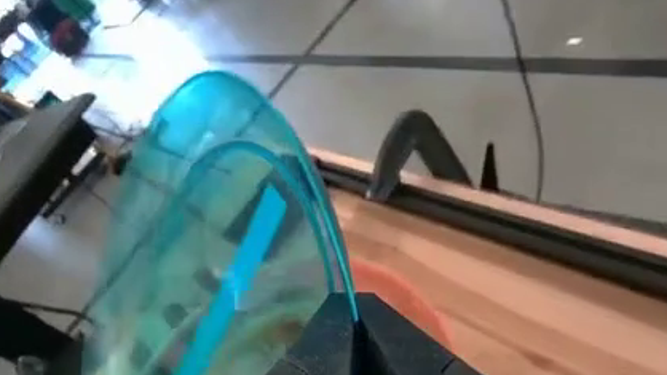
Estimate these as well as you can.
Query: Tell me how far into the scene the surface at (39,189) sits, measured from the camera. [m] Number only.
Result: 0.76
Query: What is the true 3D distance from the surface at (485,227) to the surface at (289,69) in m? Number only.
Result: 2.55
Query: Distance of the surface at (524,93) from the lens in m? Number only.
Result: 1.73
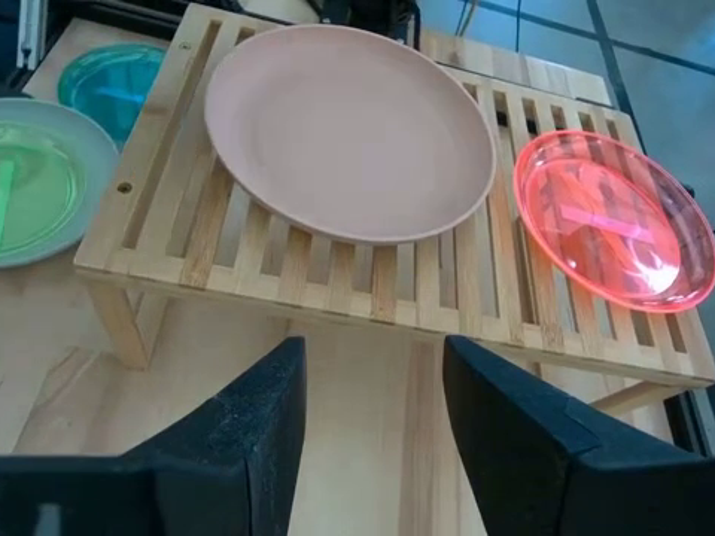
Query: Tell me how far into the scene the surface at (471,316) sits, measured from the camera. [m] Number only.
Result: 0.29
Query: What is the true 3D distance from the surface at (370,107) to the surface at (495,113) in m? Number only.
Result: 0.12
Query: Distance of the surface at (370,107) from the lens in m? Number only.
Result: 0.34
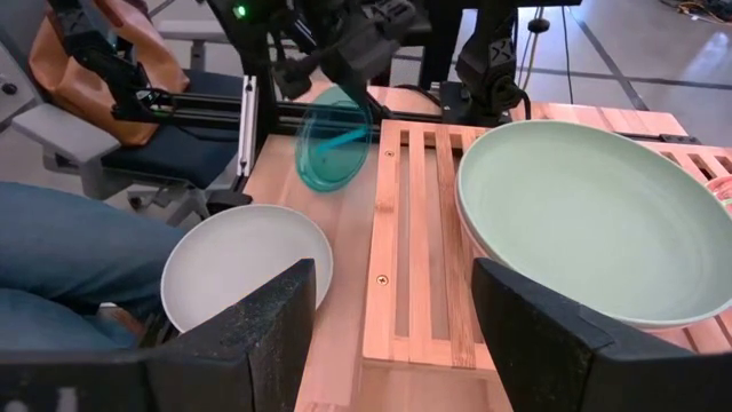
Query: Tell me how far into the scene the surface at (542,264) sits, measured from the camera. [m] Number only.
Result: 0.24
Query: What is the true 3D distance from the surface at (456,379) to the surface at (539,353) in m? Number only.
Result: 0.35
Query: Distance of the surface at (356,295) from the lens in m? Number only.
Result: 0.44
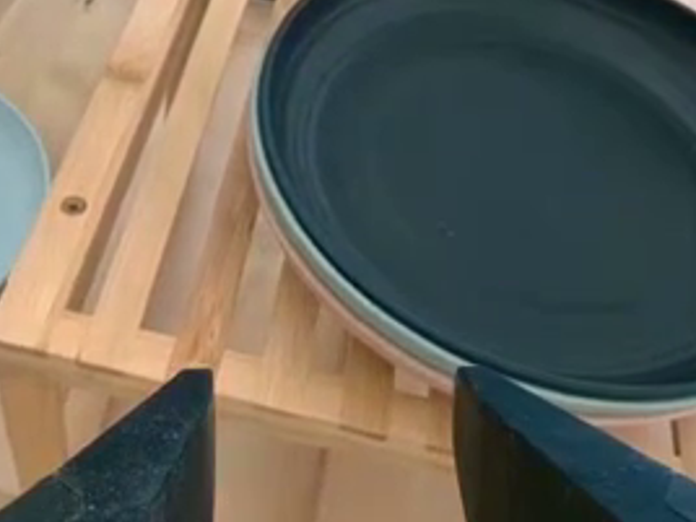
Query: Tell me how far into the scene the surface at (294,349) sits, measured from the camera. [m] Number only.
Result: 0.27
Query: What is the true 3D distance from the surface at (250,40) to the surface at (396,281) in m? Number only.
Result: 0.15
Query: Distance of the surface at (336,393) from the lens in m? Number only.
Result: 0.26
